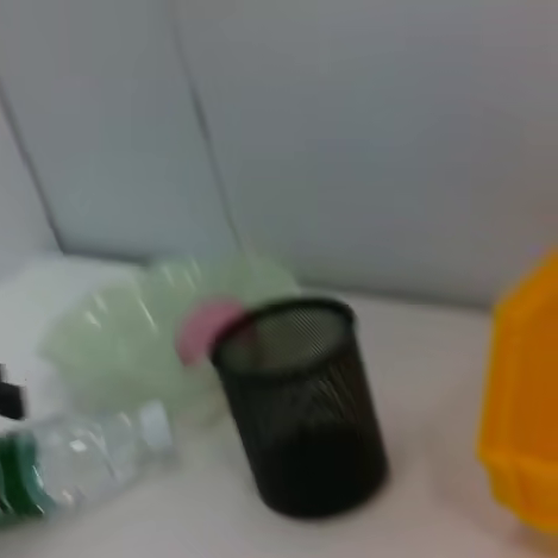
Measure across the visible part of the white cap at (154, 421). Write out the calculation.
Physical size ≈ 3.4 cm
Edge pixels: (151, 401), (159, 453)
Apparent size = √((159 − 151)² + (453 − 401)²) = 53 px
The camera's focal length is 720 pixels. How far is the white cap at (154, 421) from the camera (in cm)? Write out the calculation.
Distance = focal length × physical size ÷ apparent size = 720 × 3.4 ÷ 53 = 46.2 cm
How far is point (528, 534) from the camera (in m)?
0.35
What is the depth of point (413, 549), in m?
0.36
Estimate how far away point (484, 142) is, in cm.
47.7
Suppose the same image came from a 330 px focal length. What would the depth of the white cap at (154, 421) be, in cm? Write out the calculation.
Distance = focal length × physical size ÷ apparent size = 330 × 3.4 ÷ 53 = 21.2 cm
